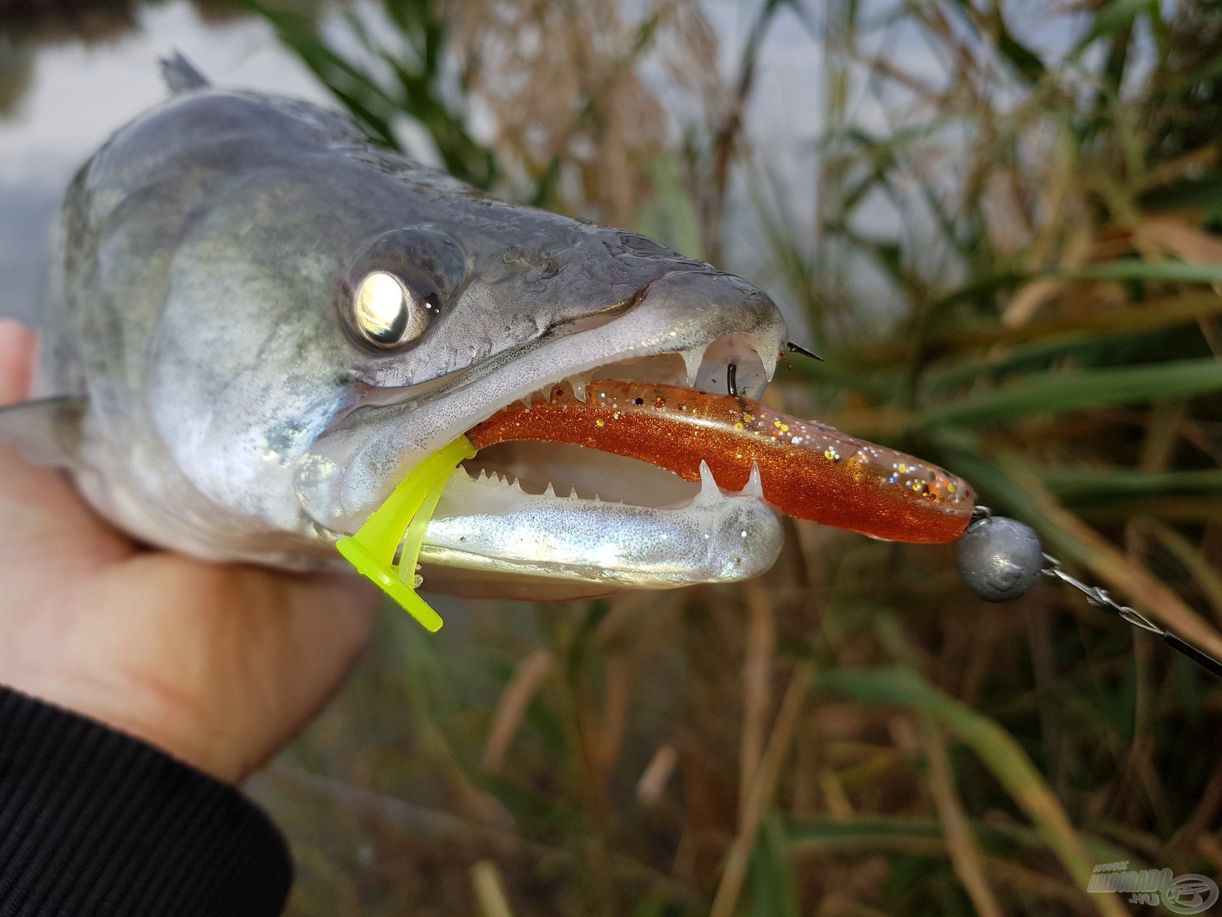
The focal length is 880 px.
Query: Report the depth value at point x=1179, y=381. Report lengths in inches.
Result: 6.2 in.
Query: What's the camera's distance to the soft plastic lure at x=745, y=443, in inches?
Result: 4.6 in.
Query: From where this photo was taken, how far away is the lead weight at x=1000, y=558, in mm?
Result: 118 mm.
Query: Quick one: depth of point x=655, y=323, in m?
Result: 0.105 m.
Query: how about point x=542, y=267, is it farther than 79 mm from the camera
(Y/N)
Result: Y.
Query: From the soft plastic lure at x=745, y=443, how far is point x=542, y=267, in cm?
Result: 3.6 cm.
